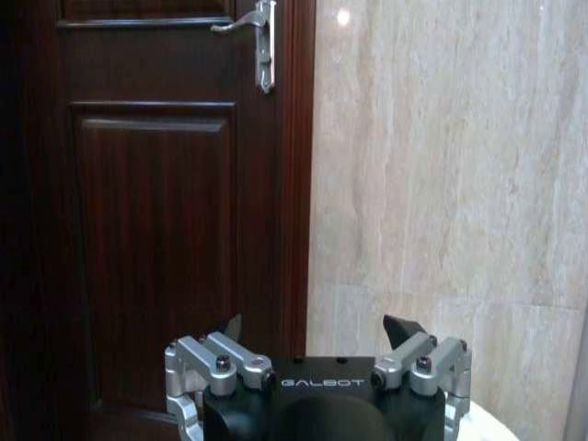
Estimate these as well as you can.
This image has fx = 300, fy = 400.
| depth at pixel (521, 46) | 19.1 in. |
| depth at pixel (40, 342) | 32.9 in. |
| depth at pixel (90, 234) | 30.9 in. |
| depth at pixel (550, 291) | 20.2 in. |
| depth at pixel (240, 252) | 28.5 in. |
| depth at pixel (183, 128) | 27.8 in. |
